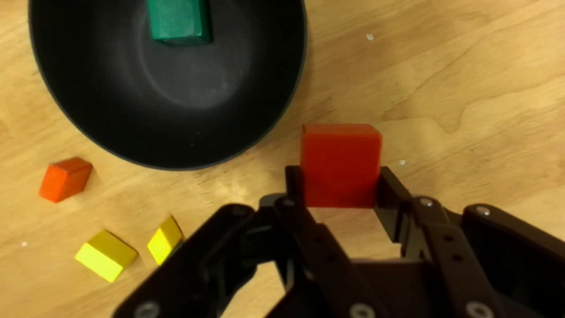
Input: From this vantage point, how far off is the red block at x=340, y=165? Tell me briefly.
Output: That's 14.9 cm.
Input: How far back from the lens is the yellow wedge at x=165, y=239? Tell me briefly.
Output: Roughly 26.4 cm.
Input: Pixel x=114, y=101 and pixel x=86, y=147: which of them is farther from the lens? Tell me briefly.
Output: Pixel x=86, y=147 is the more distant one.
Input: Can you estimate how far the green block at x=177, y=19 is from the yellow wedge at x=165, y=239? Tell me briefly.
Output: 16.8 cm or so.
Input: How much more distant from the viewpoint is pixel x=242, y=74 than the green block at x=177, y=19? Tell me briefly.
Output: Pixel x=242, y=74 is farther by 3.5 cm.
Input: Which is nearer to us in this shot, pixel x=438, y=214 or pixel x=102, y=126? Tell me briefly.
Output: Pixel x=438, y=214 is in front.
Input: Depth check: which is nearer the camera, pixel x=377, y=305 or pixel x=89, y=66? Tell me briefly.
Output: Pixel x=377, y=305 is nearer.
Input: how far pixel x=242, y=74 from the red block at x=340, y=165
Tell me briefly.
Output: Around 14.5 cm.
